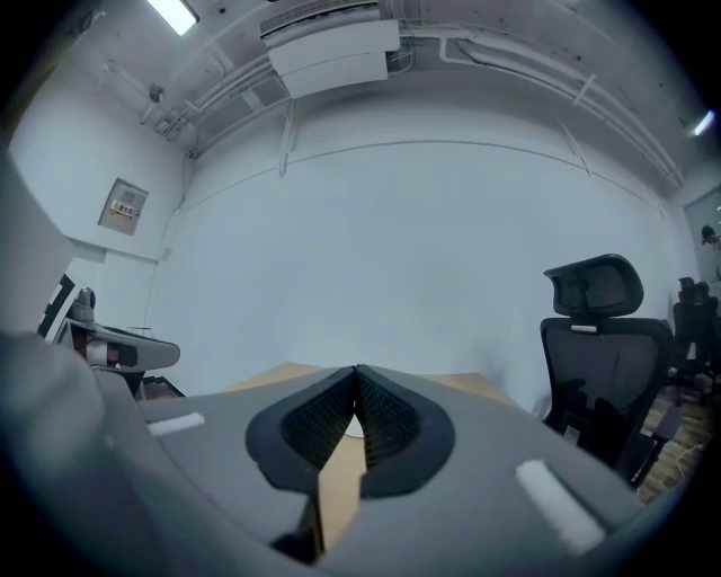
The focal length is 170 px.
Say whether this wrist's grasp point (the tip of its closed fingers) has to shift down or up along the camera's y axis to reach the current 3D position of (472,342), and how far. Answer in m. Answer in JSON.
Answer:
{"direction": "down", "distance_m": 0.203}

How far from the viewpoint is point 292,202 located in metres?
1.06

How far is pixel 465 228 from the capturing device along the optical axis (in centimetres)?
75.0

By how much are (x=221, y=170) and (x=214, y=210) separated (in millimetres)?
682

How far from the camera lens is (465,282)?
717 mm

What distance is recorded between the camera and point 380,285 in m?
0.82

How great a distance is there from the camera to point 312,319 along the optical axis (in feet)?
2.90

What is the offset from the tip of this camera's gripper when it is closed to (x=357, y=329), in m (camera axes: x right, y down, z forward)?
(-0.002, 0.164, 0.714)

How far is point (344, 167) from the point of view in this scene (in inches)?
39.54

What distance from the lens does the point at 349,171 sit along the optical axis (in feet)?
3.23

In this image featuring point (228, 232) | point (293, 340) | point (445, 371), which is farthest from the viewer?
point (228, 232)

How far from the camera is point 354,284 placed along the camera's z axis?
86.0cm

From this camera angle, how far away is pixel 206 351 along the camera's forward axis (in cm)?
103.1

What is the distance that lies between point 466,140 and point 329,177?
973mm

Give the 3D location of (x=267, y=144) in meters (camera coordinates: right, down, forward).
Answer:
(-0.932, -1.429, 1.309)

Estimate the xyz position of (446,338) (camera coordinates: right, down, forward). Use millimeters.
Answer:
(396, 241, 706)

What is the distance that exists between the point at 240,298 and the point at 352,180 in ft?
3.52

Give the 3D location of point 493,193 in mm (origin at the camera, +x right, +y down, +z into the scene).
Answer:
(745, -511, 730)

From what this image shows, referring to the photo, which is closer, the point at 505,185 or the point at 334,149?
the point at 505,185

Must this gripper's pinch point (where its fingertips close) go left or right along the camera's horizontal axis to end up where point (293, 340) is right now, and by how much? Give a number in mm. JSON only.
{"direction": "left", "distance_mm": 361}

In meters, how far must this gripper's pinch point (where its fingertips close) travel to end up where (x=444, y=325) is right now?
0.74

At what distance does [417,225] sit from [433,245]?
0.13 metres

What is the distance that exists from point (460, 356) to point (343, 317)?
59.0cm

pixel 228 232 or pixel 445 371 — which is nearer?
pixel 445 371

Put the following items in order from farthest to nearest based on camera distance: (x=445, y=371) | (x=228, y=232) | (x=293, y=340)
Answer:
1. (x=228, y=232)
2. (x=293, y=340)
3. (x=445, y=371)

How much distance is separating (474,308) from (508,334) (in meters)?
0.21
